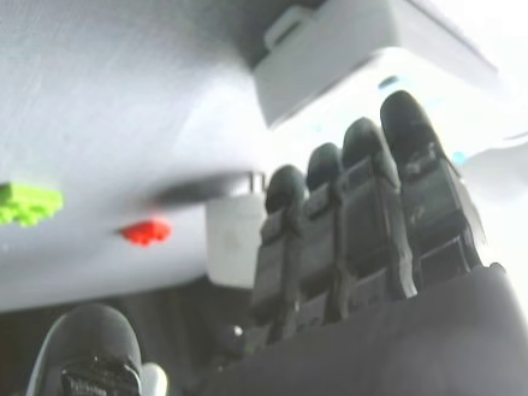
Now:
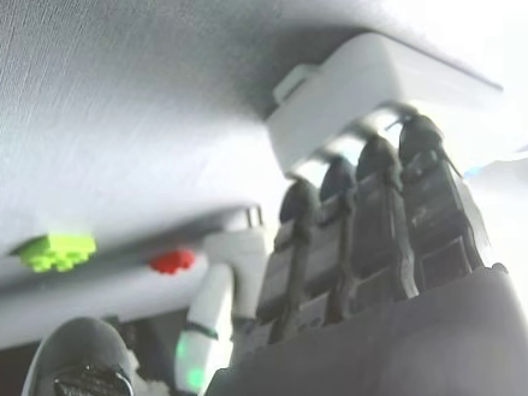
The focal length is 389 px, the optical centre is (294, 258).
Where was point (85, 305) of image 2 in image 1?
[51, 274]
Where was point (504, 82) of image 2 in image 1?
[499, 63]
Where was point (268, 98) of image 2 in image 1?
[258, 41]
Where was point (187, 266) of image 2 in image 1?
[161, 238]
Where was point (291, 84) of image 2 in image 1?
[284, 28]
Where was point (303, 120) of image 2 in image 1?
[294, 67]
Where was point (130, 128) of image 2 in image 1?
[105, 58]
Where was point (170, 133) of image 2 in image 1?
[149, 70]
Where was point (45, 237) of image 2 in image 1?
[7, 186]
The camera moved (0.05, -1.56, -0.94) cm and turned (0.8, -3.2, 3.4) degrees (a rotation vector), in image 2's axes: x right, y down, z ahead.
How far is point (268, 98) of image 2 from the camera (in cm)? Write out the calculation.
In image 1: (258, 41)
Lens distortion: small
With the camera's turn undone = (258, 41) rotated by (-0.8, 3.2, -3.4) degrees = (268, 51)
Shift in y = 51 − 98 = -47 px
Pixels from centre = 51 − 258 = -207 px
Depth = (focal length × move down − pixels from centre × move ahead) ÷ shift = (389 × (-1.56) − (-207) × (-0.94)) ÷ (-47) = (-606.84 − 194.58) ÷ (-47) = -801.42 ÷ (-47) = 17.1 cm
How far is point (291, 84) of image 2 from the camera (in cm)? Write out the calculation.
In image 1: (284, 28)
Lens distortion: small
With the camera's turn undone = (284, 28) rotated by (-0.8, 3.2, -3.4) degrees = (292, 36)
Shift in y = 36 − 84 = -48 px
Pixels from centre = 36 − 258 = -222 px
Depth = (focal length × move down − pixels from centre × move ahead) ÷ shift = (389 × (-1.56) − (-222) × (-0.94)) ÷ (-48) = (-606.84 − 208.68) ÷ (-48) = -815.52 ÷ (-48) = 17.0 cm
